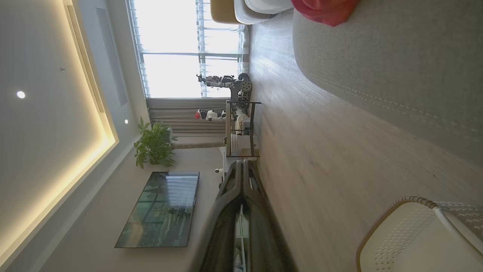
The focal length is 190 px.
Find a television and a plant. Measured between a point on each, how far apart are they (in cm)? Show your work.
Television: pixel (162, 207), depth: about 234.4 cm
Plant: pixel (154, 145), depth: about 313.3 cm
Difference in the image plane: about 86.3 cm
Depth difference = 313.3 - 234.4 = 78.9 cm
Distance = sqrt(difference in the image plane^2 + depth difference^2) = sqrt(86.3^2 + 78.9^2) = 116.9 cm
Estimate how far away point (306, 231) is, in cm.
115.6
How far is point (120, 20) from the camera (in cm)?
337.3
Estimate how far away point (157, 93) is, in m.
4.033
